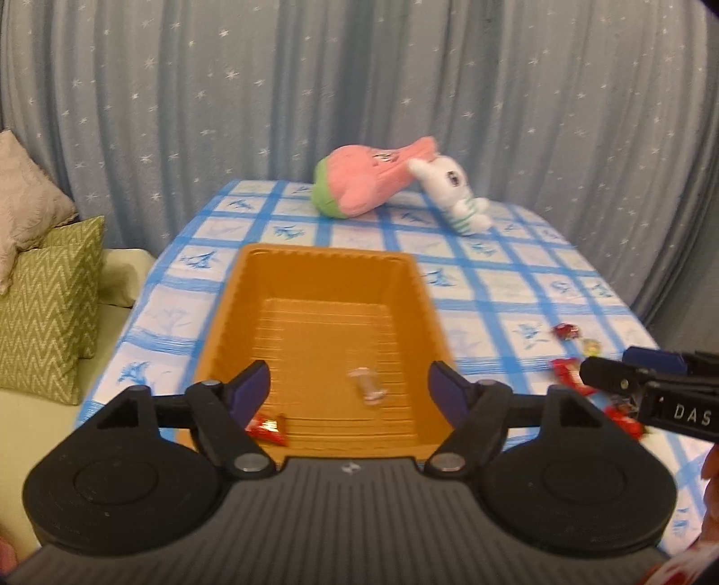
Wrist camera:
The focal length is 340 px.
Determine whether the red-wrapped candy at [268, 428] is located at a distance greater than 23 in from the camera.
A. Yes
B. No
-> B
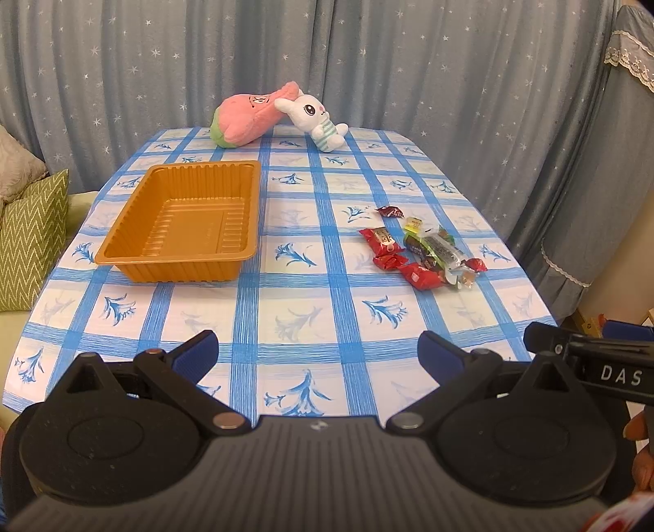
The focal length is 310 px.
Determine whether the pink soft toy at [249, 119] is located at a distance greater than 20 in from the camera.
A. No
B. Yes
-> B
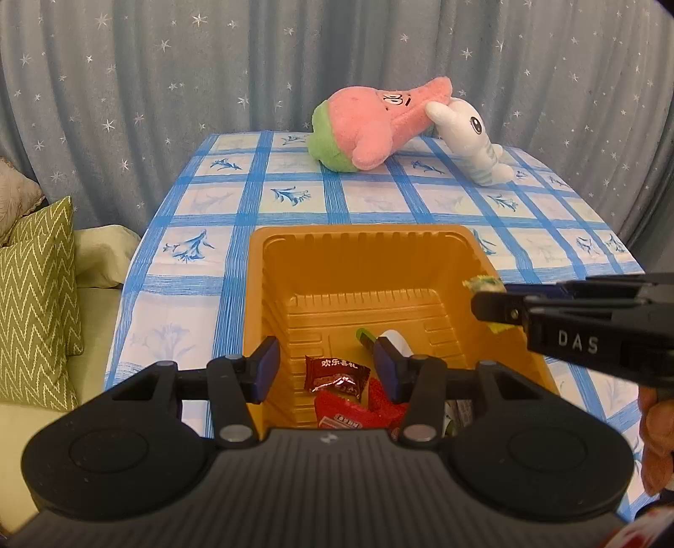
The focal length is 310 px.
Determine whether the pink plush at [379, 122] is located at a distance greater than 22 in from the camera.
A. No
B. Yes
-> A
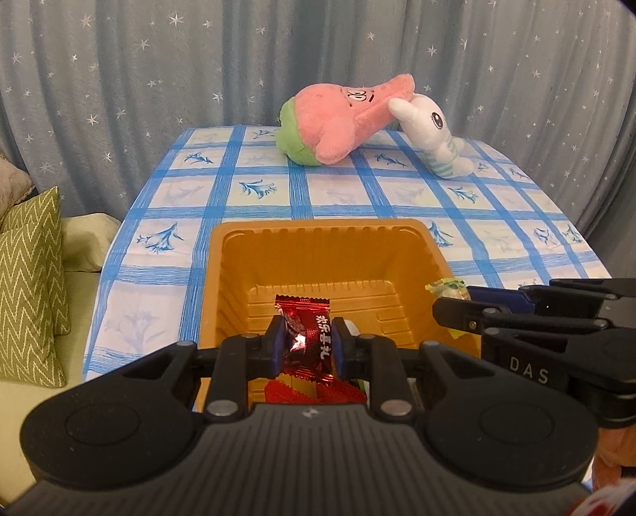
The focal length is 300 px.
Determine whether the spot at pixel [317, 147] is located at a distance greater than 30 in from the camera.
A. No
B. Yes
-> A
